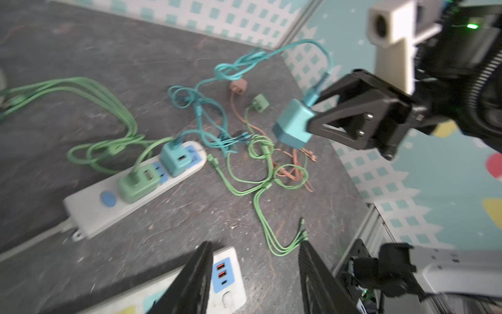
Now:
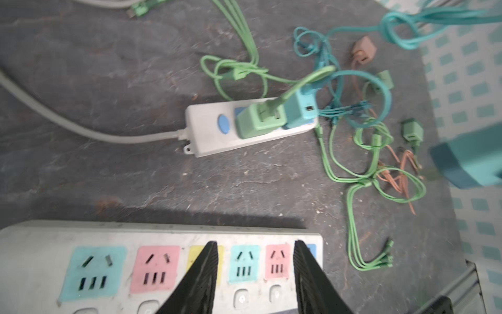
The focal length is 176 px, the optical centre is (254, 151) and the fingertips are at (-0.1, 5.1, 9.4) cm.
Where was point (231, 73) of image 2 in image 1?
[107, 151]
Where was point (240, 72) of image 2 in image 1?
[116, 147]
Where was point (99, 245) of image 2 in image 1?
out of view
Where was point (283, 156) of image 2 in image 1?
[186, 196]
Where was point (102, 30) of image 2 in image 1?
out of view
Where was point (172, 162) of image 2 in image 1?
[62, 255]
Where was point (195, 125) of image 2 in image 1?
[76, 213]
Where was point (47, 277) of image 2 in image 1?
out of view
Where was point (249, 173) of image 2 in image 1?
[154, 226]
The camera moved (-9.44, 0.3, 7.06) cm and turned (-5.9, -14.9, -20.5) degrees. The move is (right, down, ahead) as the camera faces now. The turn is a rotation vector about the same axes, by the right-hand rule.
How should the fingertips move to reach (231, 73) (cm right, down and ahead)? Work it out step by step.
Match in image 1: (107, 151)
Lens distortion: small
Corrected for the turn = (107, 151) rotated by (5.9, 14.9, 20.5) degrees = (180, 97)
Shift in x = 180 − 231 = -51 px
Pixels from centre = 180 − 254 = -74 px
Depth = (focal length × move right − pixels from centre × move ahead) ÷ shift = (176 × (-9.44) − (-74) × 7.06) ÷ (-51) = (-1661.44 − (-522.44)) ÷ (-51) = -1139 ÷ (-51) = 22.3 cm
Right of the camera ≈ -2.9 cm
Down from the camera ≈ -9.3 cm
Offset = (right, down, depth) − fingertips = (-2.9, -9.3, 22.3) − (-0.1, 5.1, 9.4) = (-2.8, -14.4, 12.9) cm
Between the fingers? no
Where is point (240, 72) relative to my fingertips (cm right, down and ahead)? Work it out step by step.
Match in image 1: (116, 147)
Lens distortion: small
Corrected for the turn = (116, 147) rotated by (5.9, 14.9, 20.5) degrees = (187, 96)
Shift in x = 187 − 240 = -53 px
Pixels from centre = 187 − 254 = -67 px
Depth = (focal length × move right − pixels from centre × move ahead) ÷ shift = (176 × (-9.44) − (-67) × 7.06) ÷ (-53) = (-1661.44 − (-473.02)) ÷ (-53) = -1188.42 ÷ (-53) = 22.4 cm
Right of the camera ≈ -1.7 cm
Down from the camera ≈ -9.5 cm
Offset = (right, down, depth) − fingertips = (-1.7, -9.5, 22.4) − (-0.1, 5.1, 9.4) = (-1.6, -14.6, 13.0) cm
Between the fingers? no
